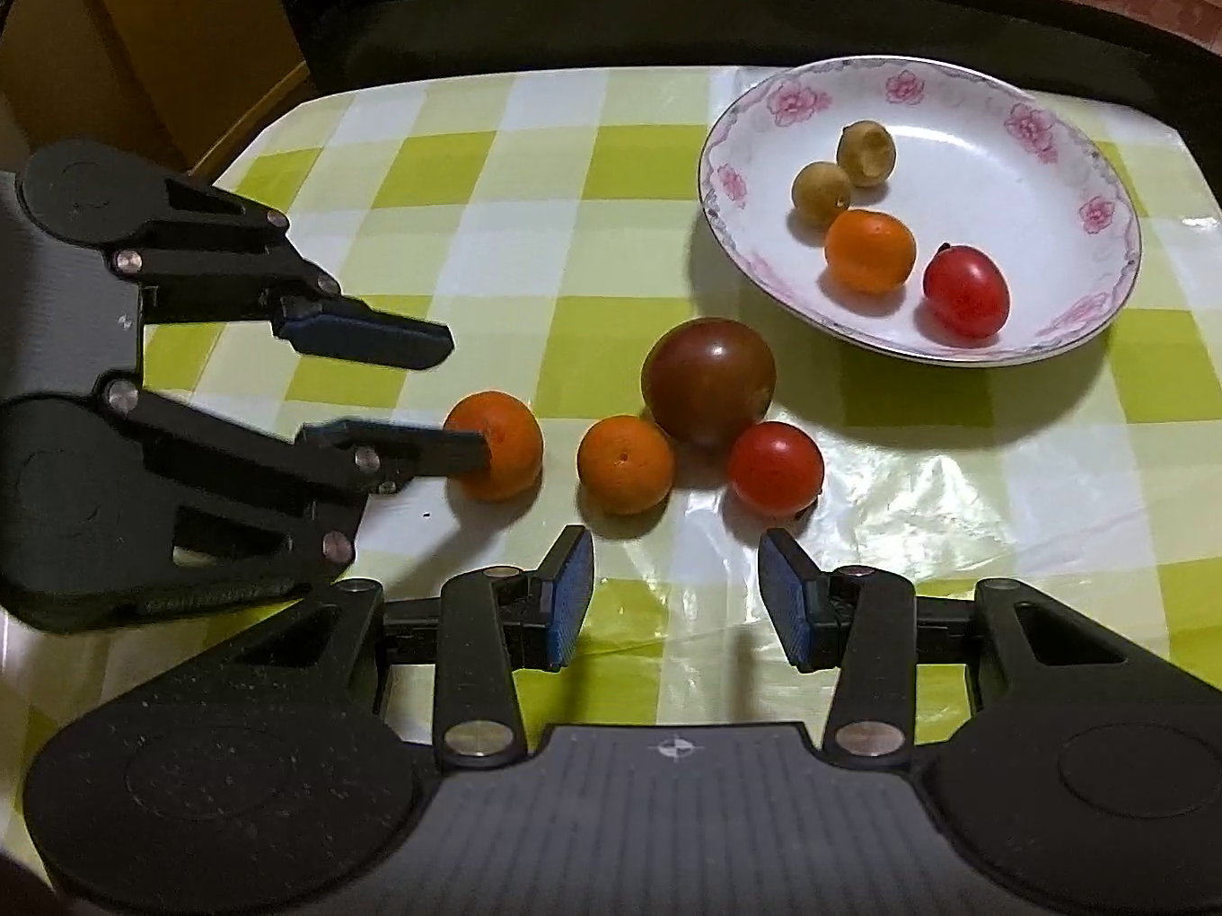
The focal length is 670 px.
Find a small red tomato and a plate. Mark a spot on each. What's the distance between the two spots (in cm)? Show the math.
Small red tomato: pixel (773, 468), depth ≈ 19.3 cm
Plate: pixel (992, 171), depth ≈ 27.3 cm
Offset in the image plane ≈ 16.9 cm
Depth offset = 27.3 - 19.3 = 8.0 cm
Total distance = √(offset in the image plane² + depth offset²) = √(16.9² + 8.0²) = 18.7 cm
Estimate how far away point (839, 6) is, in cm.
31.1
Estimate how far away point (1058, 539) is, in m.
0.191
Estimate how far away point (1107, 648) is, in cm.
6.2
